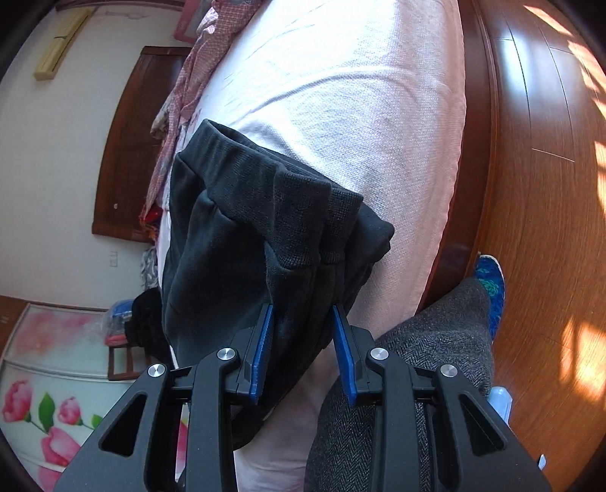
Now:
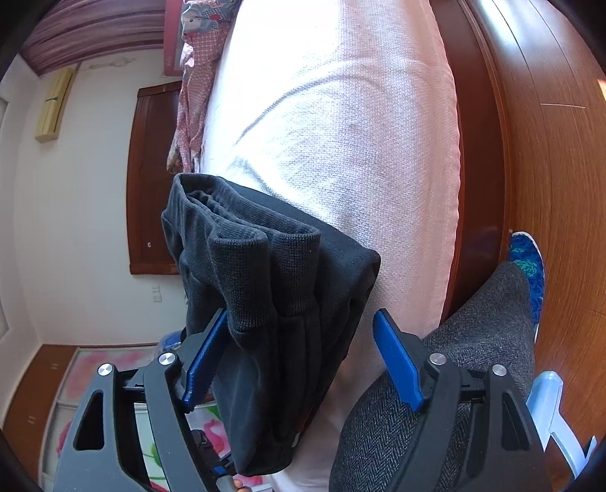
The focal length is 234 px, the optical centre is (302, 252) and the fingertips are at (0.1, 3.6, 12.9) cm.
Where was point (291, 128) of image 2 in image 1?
[329, 107]
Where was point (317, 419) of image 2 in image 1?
[294, 391]
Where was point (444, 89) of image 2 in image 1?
[458, 113]
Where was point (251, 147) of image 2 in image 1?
[278, 115]
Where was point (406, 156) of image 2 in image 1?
[422, 156]
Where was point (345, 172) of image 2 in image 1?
[373, 155]
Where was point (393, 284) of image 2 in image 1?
[393, 261]
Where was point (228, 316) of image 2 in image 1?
[270, 253]
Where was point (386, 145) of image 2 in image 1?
[409, 143]
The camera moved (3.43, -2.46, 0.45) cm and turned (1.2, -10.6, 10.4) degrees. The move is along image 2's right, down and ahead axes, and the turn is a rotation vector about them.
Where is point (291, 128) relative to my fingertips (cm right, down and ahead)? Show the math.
In image 1: (329, 107)
Lens distortion: large, but it has little effect on this depth
Corrected for the turn = (329, 107) rotated by (-1.2, 10.6, -10.4) degrees = (346, 103)
Shift in x = 346 − 291 = 55 px
Pixels from centre = 346 − 302 = 44 px
Depth = (focal length × move right − pixels from centre × move ahead) / shift = (234 × 3.43 − 44 × 0.45) / 55 = (802.62 − 19.8) / 55 = 782.82 / 55 = 14.2 cm
Right of the camera ≈ -0.8 cm
Down from the camera ≈ -8.3 cm
From the fingertips = (right, down, depth) − fingertips = (-0.8, -8.3, 14.2) − (0.1, 3.6, 12.9) = (-0.9, -11.9, 1.3) cm
Would closing now pinch that exact spot? no
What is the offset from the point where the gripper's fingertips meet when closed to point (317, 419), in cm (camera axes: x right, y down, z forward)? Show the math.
In image 1: (294, 391)
Lens distortion: large, but it has little effect on this depth
Corrected for the turn = (294, 391) rotated by (-1.2, 10.6, -10.4) degrees = (364, 396)
Shift in x = 364 − 317 = 47 px
Pixels from centre = 364 − 302 = 62 px
Depth = (focal length × move right − pixels from centre × move ahead) / shift = (234 × 3.43 − 62 × 0.45) / 47 = (802.62 − 27.9) / 47 = 774.72 / 47 = 16.5 cm
Right of the camera ≈ 1.2 cm
Down from the camera ≈ 14.4 cm
From the fingertips = (right, down, depth) − fingertips = (1.2, 14.4, 16.5) − (0.1, 3.6, 12.9) = (1.1, 10.8, 3.6) cm
Would closing now pinch that exact spot? no
